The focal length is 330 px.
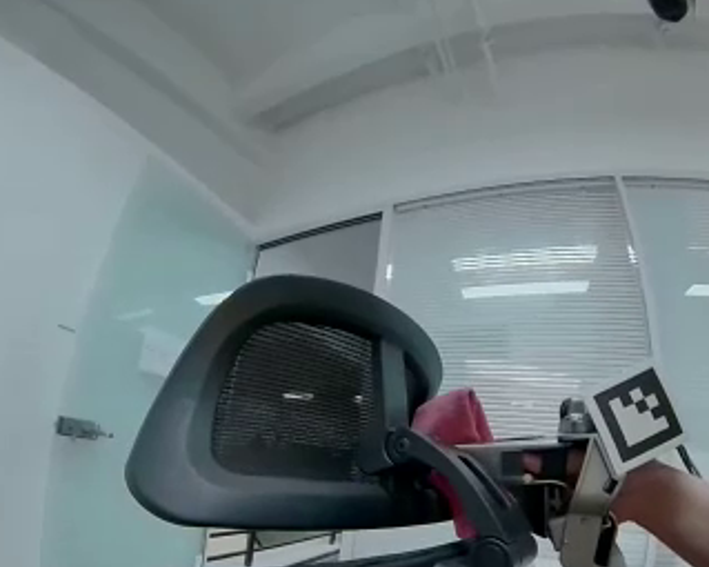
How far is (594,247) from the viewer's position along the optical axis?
1316 millimetres

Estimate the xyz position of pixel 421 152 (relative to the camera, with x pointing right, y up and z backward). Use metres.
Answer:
(0.380, 0.767, -2.010)

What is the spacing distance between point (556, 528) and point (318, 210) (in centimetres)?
207.7

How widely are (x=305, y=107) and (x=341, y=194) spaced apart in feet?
3.554

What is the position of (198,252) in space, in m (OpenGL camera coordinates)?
(-0.856, 0.208, -1.828)

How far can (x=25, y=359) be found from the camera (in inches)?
37.21

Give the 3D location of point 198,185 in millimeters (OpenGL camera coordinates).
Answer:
(-890, 615, -1941)

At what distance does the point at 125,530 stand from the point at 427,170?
2382 mm

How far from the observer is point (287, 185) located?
2.425m

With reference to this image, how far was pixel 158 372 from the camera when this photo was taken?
4.699ft

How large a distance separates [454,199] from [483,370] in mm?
895

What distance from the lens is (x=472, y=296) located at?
143.9 cm

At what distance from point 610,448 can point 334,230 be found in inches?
75.54

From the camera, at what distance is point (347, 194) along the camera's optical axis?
2.091 meters

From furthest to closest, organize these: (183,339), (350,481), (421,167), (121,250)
(421,167), (183,339), (121,250), (350,481)

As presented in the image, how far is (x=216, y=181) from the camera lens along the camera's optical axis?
217.3cm

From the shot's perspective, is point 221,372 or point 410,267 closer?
point 221,372

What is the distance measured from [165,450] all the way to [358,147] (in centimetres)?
234.7

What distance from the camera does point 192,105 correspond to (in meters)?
2.147

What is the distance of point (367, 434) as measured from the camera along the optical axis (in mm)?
229

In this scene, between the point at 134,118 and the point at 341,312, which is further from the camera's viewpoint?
the point at 134,118

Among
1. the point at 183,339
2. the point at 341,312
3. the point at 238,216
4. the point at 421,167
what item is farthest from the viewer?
the point at 238,216

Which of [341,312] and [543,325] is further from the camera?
[543,325]
